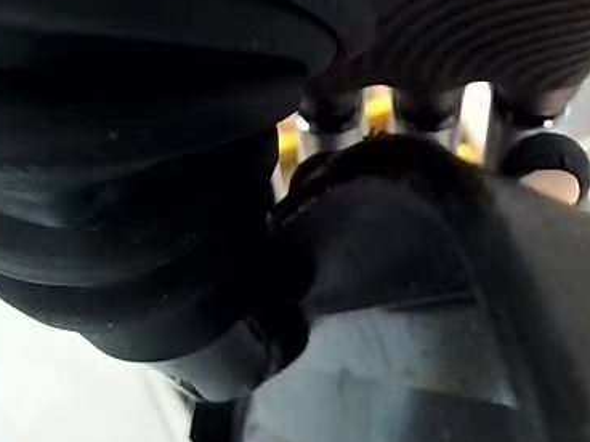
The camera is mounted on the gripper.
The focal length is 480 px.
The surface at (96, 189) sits 5.6cm from the camera.
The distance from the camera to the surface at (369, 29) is 6.5cm.
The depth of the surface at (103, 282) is 6.6cm.
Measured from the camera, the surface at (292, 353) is 9.4cm away.
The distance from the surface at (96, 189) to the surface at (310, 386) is 6.5cm.
